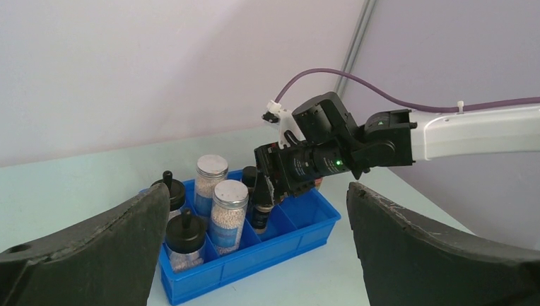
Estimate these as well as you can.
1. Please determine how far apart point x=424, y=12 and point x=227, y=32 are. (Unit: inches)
Close to 21.6in.
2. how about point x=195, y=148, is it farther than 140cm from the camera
Nope
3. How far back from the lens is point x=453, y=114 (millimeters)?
387mm from the camera.
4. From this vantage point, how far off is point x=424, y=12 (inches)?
I'd estimate 33.4in.
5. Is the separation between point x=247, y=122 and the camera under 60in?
Yep
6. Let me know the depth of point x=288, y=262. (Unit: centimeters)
Maybe 59.3cm.
